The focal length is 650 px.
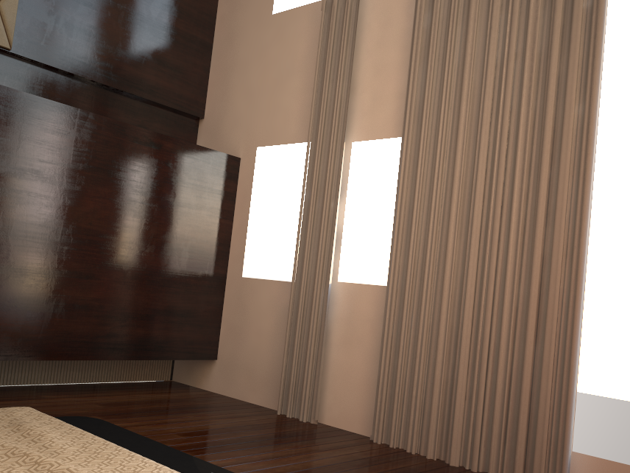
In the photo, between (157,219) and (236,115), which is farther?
(236,115)

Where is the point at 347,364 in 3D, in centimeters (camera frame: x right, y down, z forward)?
(23, 92, 471)

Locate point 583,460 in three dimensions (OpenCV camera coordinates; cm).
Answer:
(146, 122, 357)

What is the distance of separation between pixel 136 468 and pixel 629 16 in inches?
164

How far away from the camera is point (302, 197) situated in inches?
200

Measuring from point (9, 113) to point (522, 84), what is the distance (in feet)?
10.8

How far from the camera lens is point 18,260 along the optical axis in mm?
4317

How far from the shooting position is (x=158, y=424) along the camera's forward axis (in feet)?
13.7

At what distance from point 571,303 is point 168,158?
3188mm

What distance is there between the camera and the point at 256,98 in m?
5.76

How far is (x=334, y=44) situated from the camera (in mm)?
5150

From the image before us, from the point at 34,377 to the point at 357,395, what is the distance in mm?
2513

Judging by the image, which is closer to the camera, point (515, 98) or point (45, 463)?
point (45, 463)

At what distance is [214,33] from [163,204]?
204 centimetres

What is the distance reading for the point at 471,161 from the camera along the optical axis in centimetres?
423

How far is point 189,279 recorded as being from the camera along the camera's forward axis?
5.39m

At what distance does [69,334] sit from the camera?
460cm

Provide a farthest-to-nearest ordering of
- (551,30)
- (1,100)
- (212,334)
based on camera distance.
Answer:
1. (212,334)
2. (1,100)
3. (551,30)

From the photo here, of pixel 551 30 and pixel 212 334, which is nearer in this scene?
pixel 551 30

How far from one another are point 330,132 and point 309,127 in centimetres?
20

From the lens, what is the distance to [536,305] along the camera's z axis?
12.3 feet

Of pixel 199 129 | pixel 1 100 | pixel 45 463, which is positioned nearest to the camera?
pixel 45 463

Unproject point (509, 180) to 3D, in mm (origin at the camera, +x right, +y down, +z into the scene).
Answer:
(1195, -345, 4040)
